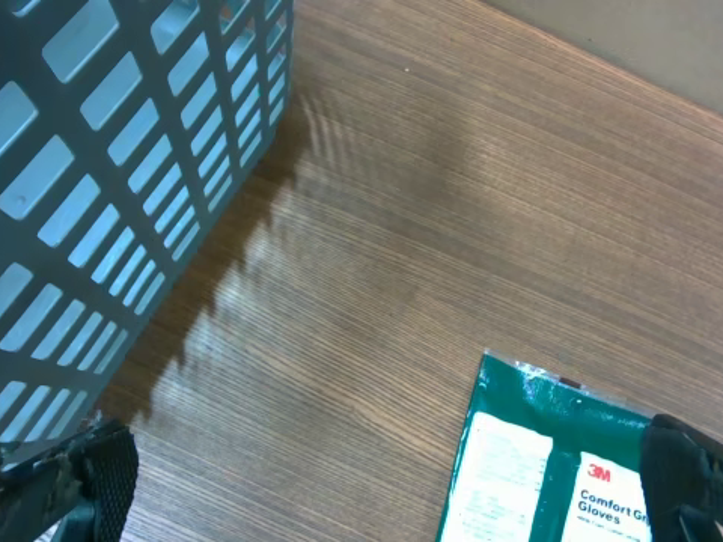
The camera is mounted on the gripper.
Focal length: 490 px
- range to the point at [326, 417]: 12 inches
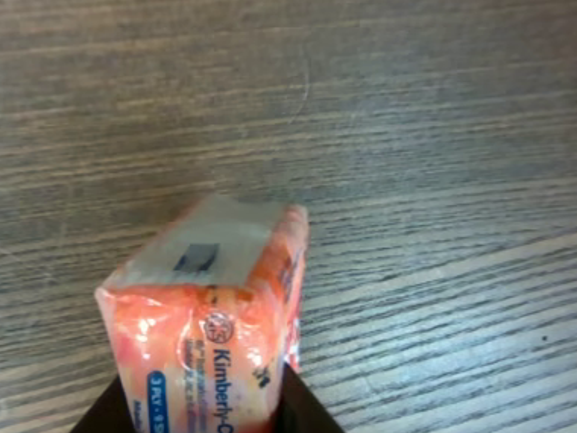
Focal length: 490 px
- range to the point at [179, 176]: 5 inches
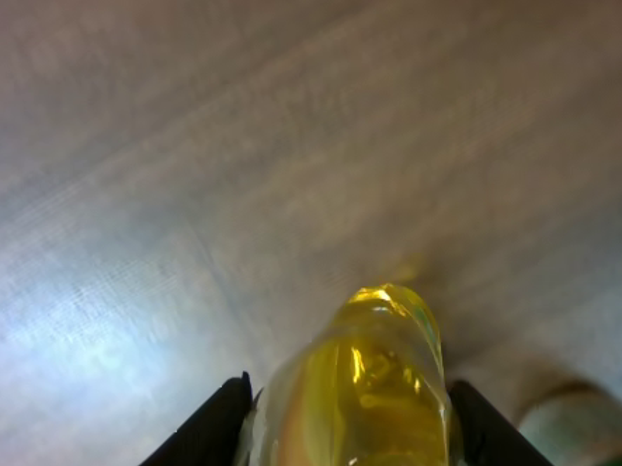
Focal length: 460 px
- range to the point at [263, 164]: 9 inches
